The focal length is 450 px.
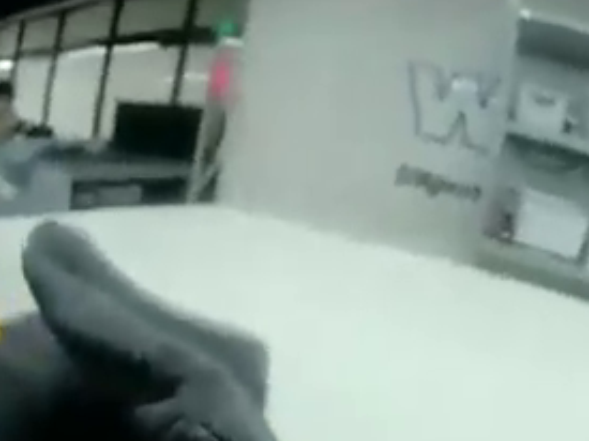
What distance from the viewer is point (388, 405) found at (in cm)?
31.3

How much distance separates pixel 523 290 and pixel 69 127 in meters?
4.85

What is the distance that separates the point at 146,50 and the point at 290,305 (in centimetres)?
419.5

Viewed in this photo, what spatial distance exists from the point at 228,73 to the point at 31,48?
3.69 m

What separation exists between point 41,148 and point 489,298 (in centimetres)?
230.0

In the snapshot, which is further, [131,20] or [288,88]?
[131,20]

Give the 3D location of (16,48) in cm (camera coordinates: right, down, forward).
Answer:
(-356.9, -238.0, 485.4)

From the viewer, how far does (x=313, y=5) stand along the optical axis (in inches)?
107.27

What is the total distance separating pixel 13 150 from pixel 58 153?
0.28 m

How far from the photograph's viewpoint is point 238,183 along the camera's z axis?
300.7cm

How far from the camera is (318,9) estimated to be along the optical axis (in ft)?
8.93

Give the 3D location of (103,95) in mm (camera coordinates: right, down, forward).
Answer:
(-1935, -1338, 4292)

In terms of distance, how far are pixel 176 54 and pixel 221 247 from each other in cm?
368.2

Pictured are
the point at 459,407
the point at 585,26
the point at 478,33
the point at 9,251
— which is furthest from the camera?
the point at 478,33

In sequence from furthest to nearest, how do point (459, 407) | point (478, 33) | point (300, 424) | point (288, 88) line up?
point (288, 88), point (478, 33), point (459, 407), point (300, 424)

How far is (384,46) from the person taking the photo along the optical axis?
2635 millimetres

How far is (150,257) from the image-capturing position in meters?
0.59

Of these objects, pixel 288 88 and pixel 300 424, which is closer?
pixel 300 424

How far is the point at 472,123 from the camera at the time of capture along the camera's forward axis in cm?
248.1

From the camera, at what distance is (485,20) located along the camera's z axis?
2393mm

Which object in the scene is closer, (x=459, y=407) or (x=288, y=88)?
(x=459, y=407)

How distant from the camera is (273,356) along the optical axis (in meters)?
0.36

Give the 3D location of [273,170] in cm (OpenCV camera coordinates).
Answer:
(-13.5, -32.6, 292.9)
